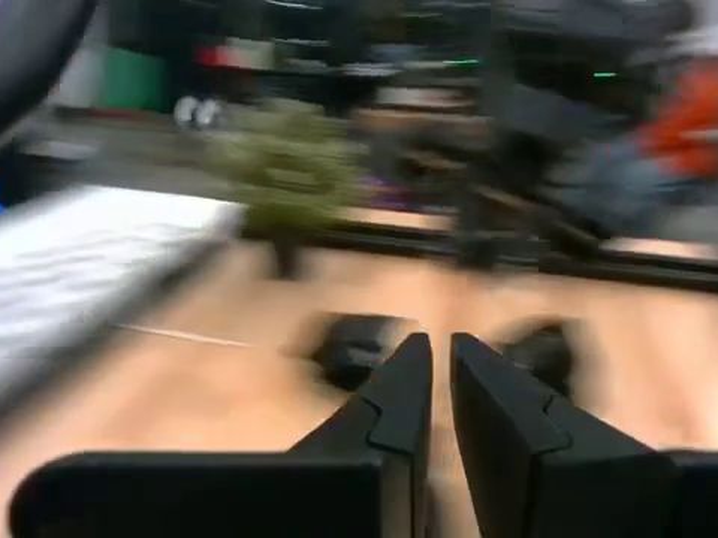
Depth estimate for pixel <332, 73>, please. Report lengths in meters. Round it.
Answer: approximately 4.1 meters
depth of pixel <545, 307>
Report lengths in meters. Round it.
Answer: approximately 0.6 meters
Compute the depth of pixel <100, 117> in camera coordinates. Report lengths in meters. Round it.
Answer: approximately 4.9 meters
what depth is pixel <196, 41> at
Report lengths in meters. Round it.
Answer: approximately 4.5 meters
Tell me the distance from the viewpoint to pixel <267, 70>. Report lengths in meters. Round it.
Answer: approximately 4.3 meters
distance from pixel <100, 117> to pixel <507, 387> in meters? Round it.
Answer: approximately 5.6 meters
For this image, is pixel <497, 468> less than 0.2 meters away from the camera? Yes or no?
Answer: yes
